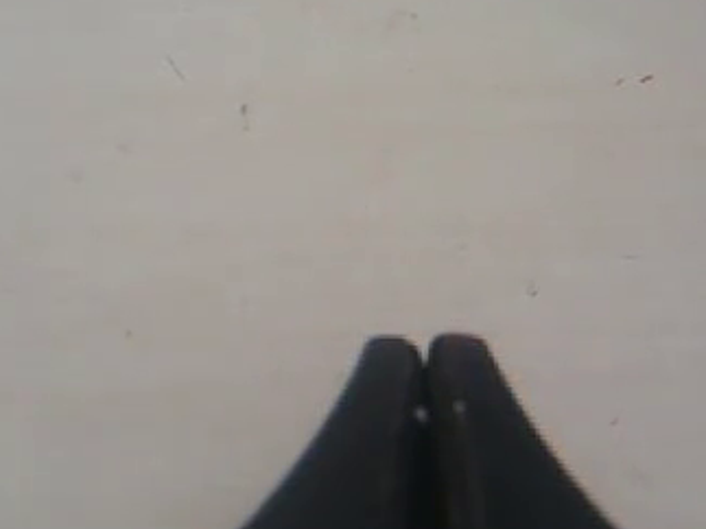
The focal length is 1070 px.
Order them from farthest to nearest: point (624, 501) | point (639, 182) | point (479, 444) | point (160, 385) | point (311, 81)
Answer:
point (311, 81) → point (639, 182) → point (160, 385) → point (624, 501) → point (479, 444)

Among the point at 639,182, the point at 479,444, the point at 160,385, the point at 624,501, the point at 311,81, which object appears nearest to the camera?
the point at 479,444

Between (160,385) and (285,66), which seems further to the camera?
(285,66)

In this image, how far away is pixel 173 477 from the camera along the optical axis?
347mm

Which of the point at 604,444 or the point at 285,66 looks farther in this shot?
the point at 285,66

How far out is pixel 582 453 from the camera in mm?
338

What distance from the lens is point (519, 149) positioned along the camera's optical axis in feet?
1.510

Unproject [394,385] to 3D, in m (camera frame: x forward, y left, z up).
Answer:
(0.105, -0.004, -0.011)

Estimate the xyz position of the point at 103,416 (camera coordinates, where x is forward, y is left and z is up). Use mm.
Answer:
(369, 81, -48)

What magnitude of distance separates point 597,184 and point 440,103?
0.304 feet

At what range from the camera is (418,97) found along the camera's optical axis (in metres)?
0.498

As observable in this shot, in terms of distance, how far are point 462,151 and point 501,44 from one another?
0.310ft

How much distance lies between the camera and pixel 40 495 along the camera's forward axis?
1.141 ft

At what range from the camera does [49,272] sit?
42.7 centimetres

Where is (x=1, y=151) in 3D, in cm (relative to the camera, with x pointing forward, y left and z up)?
(49.2, 15.6, 5.1)

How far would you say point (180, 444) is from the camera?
0.357 metres

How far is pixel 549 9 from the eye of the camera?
0.555m

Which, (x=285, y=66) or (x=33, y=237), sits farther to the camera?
(x=285, y=66)

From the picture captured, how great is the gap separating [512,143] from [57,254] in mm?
193

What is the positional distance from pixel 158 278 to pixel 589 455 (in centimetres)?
17.5

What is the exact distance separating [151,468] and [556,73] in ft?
0.884

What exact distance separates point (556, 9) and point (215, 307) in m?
0.264

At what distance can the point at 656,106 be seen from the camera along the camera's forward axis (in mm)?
478
